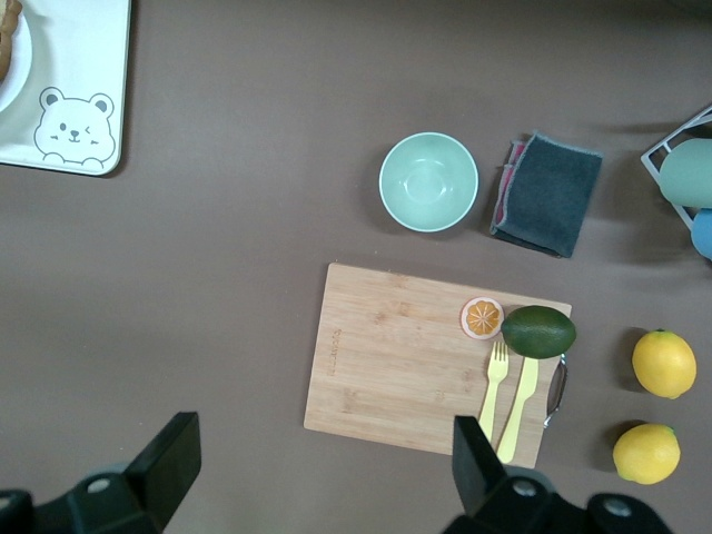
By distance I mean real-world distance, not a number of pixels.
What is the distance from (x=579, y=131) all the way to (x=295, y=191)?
0.381 meters

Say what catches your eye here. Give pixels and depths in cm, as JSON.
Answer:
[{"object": "cutting board", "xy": [391, 357], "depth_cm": 58.6}]

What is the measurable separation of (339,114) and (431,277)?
9.86 inches

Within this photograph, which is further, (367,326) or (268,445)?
(268,445)

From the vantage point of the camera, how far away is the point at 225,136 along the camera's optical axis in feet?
1.909

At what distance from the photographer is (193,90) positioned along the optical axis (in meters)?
0.578

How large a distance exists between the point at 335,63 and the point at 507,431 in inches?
21.40

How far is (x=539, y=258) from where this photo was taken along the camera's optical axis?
0.575 meters

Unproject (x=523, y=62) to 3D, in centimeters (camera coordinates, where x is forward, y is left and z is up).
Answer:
(55.1, -21.2, 26.6)

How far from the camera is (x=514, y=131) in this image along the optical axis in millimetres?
560

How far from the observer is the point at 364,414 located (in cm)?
59.8

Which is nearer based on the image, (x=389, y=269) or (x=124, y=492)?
(x=124, y=492)

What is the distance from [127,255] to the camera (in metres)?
0.608

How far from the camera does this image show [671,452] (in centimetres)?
53.7

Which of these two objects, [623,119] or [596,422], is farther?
[596,422]

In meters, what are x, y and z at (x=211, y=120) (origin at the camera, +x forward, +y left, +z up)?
(0.581, 0.199, 0.201)

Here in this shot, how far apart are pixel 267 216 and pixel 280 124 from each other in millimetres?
125

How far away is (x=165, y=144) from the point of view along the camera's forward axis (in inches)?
23.14
